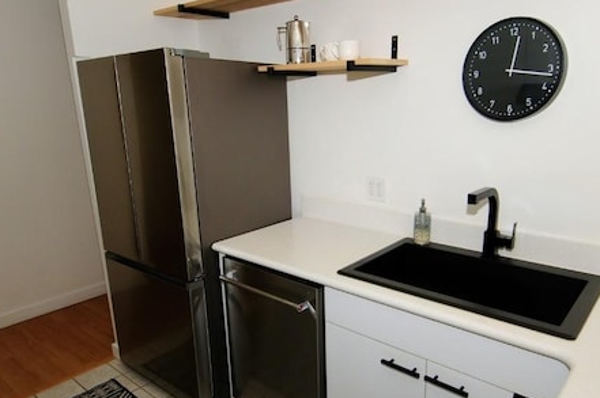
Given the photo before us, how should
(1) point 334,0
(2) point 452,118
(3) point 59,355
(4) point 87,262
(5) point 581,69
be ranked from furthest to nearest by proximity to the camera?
(4) point 87,262
(3) point 59,355
(1) point 334,0
(2) point 452,118
(5) point 581,69

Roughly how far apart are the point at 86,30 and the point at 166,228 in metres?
1.12

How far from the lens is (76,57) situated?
2.35 meters

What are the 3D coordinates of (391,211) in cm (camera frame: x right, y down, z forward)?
(42, 6, 203)

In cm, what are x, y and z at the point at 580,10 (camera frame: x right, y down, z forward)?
(91, -61, 144)

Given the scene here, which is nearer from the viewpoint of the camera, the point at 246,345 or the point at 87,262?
the point at 246,345

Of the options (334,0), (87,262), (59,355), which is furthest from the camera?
(87,262)

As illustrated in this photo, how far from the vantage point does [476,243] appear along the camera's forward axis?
69.1 inches

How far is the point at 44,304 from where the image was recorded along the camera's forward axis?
11.2 ft

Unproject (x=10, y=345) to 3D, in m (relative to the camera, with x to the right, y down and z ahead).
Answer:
(-1.87, 0.96, 3.01)

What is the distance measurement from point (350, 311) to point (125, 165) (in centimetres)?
129

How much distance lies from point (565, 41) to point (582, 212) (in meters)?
0.58

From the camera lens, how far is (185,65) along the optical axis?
6.12 feet

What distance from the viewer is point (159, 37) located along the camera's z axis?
2659mm

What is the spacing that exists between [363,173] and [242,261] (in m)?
0.70

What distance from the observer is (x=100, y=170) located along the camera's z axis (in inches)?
94.4

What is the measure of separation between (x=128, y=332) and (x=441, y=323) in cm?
186

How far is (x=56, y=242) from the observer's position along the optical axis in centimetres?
344

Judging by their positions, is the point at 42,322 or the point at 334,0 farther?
the point at 42,322

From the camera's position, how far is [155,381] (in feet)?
7.92

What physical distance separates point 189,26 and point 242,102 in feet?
3.17

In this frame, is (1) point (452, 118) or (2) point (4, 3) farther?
(2) point (4, 3)

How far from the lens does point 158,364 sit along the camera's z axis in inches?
92.6
